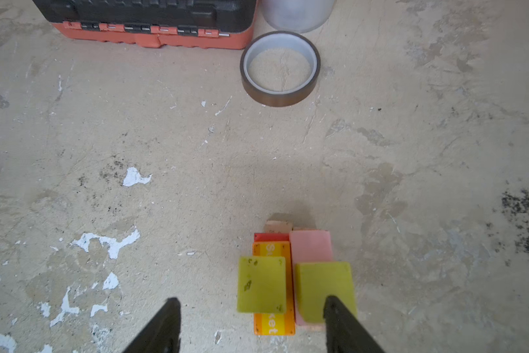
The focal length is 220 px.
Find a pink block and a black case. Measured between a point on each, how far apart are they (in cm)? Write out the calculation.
Pink block: at (310, 248), depth ≈ 16.5 cm
Black case: at (143, 7), depth ≈ 24.4 cm
Difference across the image ≈ 27.7 cm
Depth difference = 24.4 - 16.5 = 7.9 cm
Straight-line distance = sqrt(difference across the image^2 + depth difference^2) = sqrt(27.7^2 + 7.9^2) = 28.8 cm
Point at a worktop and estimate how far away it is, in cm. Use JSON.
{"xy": [415, 141], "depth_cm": 23.2}
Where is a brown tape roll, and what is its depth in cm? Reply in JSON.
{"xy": [280, 68], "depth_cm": 27.1}
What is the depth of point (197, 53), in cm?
28.8
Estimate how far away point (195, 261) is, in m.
0.21
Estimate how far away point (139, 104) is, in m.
0.27
